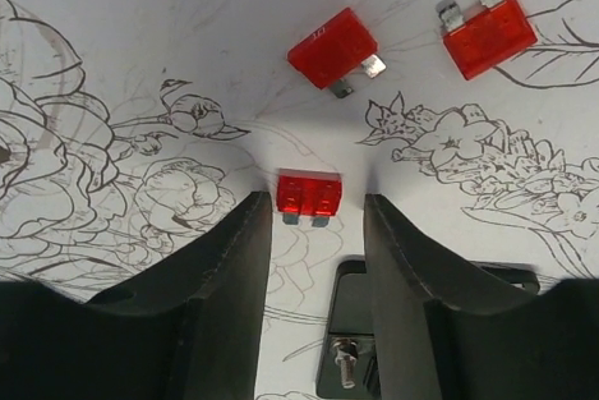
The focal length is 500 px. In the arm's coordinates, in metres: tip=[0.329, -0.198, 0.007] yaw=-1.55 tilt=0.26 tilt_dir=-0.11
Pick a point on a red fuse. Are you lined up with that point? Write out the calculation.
Red fuse: pixel (309, 196)
Spot straight below the gripper: (300, 202)
Error right in the picture ≈ 0.002 m
Error up in the picture ≈ 0.002 m
Picture right, in the arm's axes = (cos(yaw), sin(yaw)) = (cos(-1.55), sin(-1.55)) = (0.021, -1.000)
Picture up, in the arm's axes = (-sin(yaw), cos(yaw)) = (1.000, 0.021)
Move = error right × picture right + error up × picture up = 0.002 × (0.021, -1.000) + 0.002 × (1.000, 0.021) = (0.002, -0.002) m
Target = tip + move = (0.329, -0.198) + (0.002, -0.002) = (0.331, -0.200) m
Distance to move = √(0.002² + (-0.002)²) = 0.003 m
Lined up (within 0.02 m)? 0.003 < 0.02, so yes
